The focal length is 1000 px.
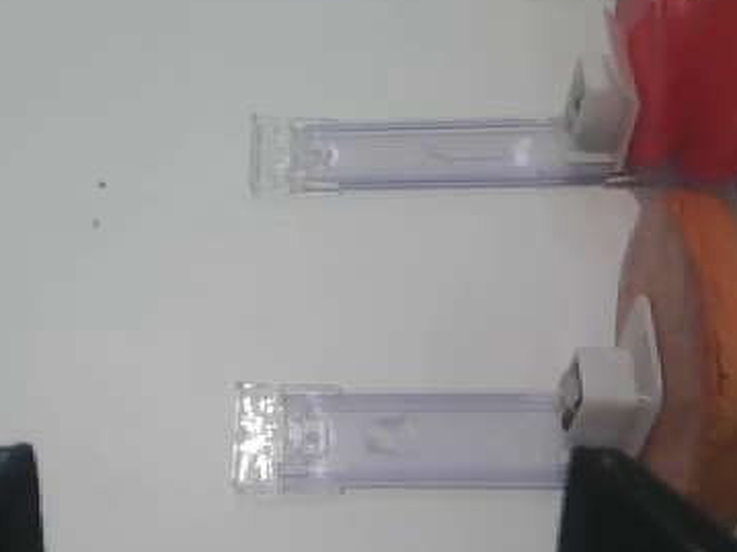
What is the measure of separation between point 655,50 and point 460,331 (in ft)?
0.389

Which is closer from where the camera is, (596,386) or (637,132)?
(596,386)

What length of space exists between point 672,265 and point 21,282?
0.237 metres

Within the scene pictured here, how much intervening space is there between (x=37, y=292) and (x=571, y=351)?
0.200m

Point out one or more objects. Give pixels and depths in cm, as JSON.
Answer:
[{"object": "tomato slices", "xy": [709, 62], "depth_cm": 35.2}]

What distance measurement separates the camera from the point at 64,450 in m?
0.341

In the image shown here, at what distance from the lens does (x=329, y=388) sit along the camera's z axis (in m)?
0.355

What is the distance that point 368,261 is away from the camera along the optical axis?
38.6 cm

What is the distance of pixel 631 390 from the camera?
30.5 cm

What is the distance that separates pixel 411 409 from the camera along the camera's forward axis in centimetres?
35.1

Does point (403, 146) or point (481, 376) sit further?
point (403, 146)

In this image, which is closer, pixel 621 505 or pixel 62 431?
pixel 621 505

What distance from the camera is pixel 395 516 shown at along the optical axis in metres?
0.329

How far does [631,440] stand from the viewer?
0.315 m

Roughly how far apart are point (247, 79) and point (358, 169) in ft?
0.238

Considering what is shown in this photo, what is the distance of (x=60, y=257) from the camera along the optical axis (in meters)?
0.387

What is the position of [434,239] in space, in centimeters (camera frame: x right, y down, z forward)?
(2.5, -1.4, 39.2)

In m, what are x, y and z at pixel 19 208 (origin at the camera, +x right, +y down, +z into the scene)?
(-0.142, -0.028, 0.401)
